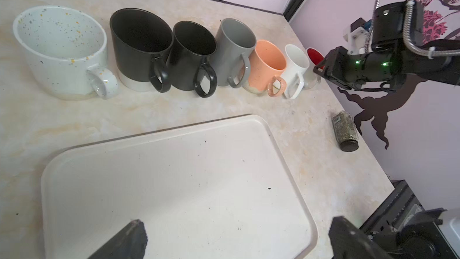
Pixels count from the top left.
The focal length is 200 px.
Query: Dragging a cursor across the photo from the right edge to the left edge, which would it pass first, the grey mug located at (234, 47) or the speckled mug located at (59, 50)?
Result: the grey mug
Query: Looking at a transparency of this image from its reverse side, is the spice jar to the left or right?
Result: left
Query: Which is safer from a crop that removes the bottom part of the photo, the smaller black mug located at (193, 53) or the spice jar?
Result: the smaller black mug
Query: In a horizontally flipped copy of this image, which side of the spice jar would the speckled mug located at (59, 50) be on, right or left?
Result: right
